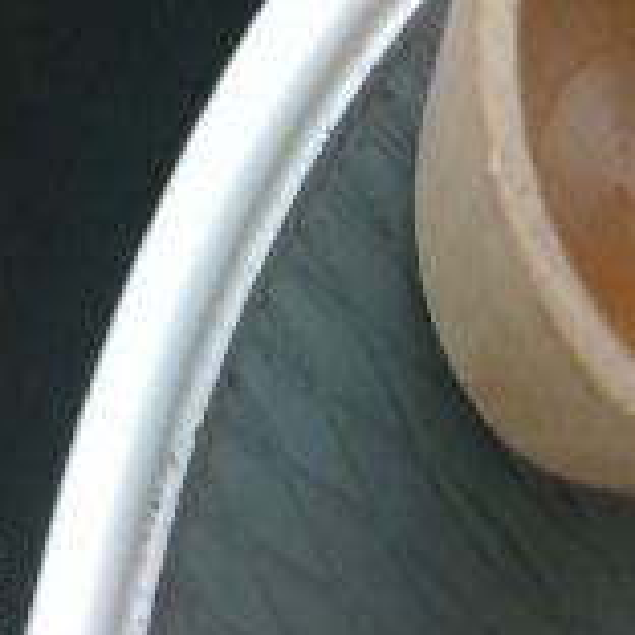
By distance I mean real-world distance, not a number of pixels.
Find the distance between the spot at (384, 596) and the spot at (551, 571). approx. 0.027 meters
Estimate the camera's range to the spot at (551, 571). approx. 0.161 meters
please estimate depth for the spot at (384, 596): approx. 0.161 meters
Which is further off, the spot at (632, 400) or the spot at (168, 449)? the spot at (168, 449)
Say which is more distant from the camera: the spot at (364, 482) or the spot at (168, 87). the spot at (168, 87)
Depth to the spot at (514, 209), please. approx. 0.095 meters
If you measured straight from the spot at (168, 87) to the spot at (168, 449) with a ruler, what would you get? approx. 0.210 meters
